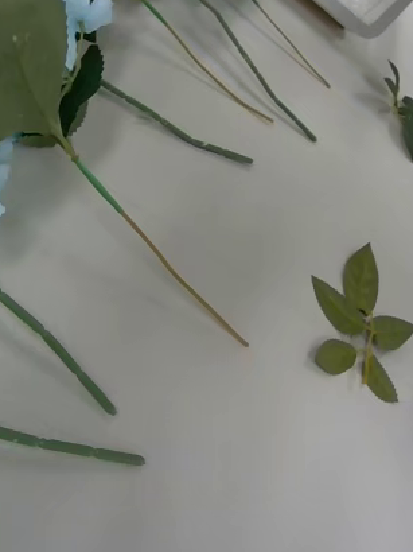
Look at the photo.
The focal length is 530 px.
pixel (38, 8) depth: 247 mm
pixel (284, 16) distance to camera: 647 mm
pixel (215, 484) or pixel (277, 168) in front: Pixel (215, 484)
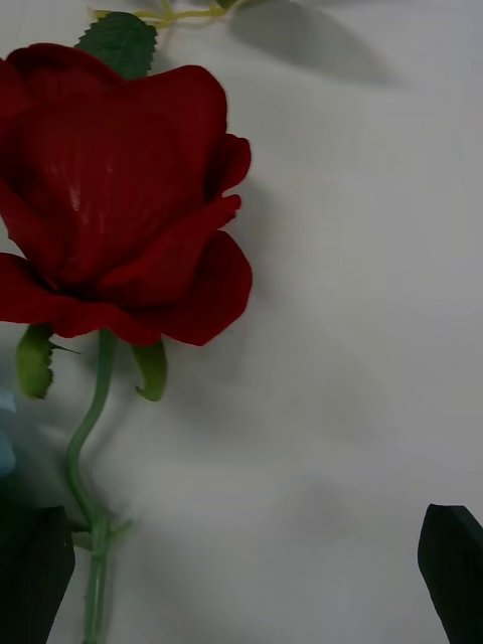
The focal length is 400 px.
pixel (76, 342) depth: 146 mm
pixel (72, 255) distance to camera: 88 mm
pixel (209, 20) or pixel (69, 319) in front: Pixel (69, 319)
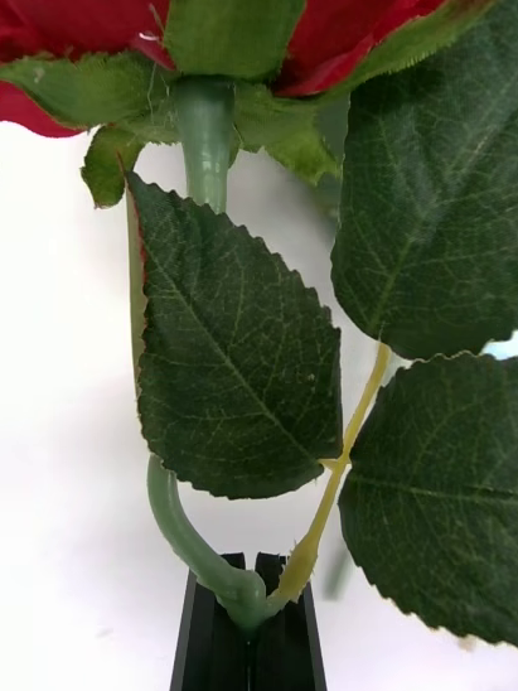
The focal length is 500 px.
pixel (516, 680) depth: 345 mm
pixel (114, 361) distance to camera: 200 mm
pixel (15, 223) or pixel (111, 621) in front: Pixel (15, 223)
